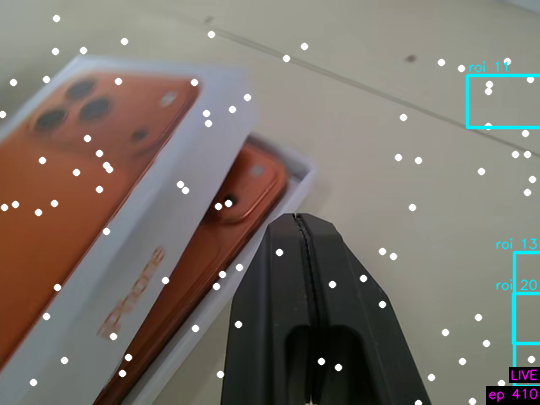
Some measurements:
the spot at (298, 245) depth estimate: 74 mm
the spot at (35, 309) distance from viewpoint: 98 mm
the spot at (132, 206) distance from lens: 111 mm
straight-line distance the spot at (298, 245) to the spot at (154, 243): 60 mm
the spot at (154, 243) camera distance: 113 mm
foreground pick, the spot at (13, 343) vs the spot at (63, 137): the spot at (13, 343)
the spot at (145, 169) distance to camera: 120 mm
